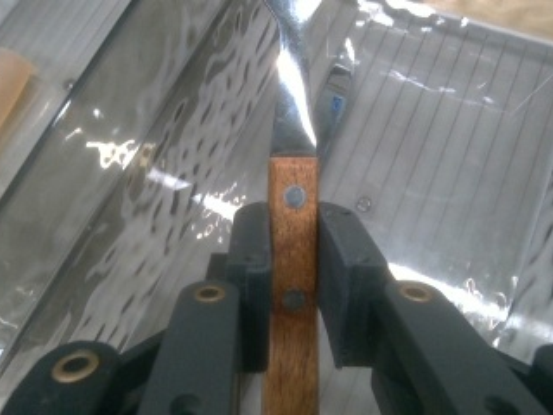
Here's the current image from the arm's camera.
When the knife @ (291, 234) and point (356, 76) are compared by distance to the camera, the closer is the knife @ (291, 234).
Measured from the camera, point (325, 153) sits behind point (78, 308) by 7.3 cm.
The depth of point (481, 56) is 20.9 cm.
Measured point to point, the knife @ (291, 234) and point (175, 199) are 9.0 cm apart.
Point (44, 30) has a depth from the camera of 23.1 cm.
In the real scene, point (44, 30) and point (481, 56) are separated by 26.3 cm, point to point.
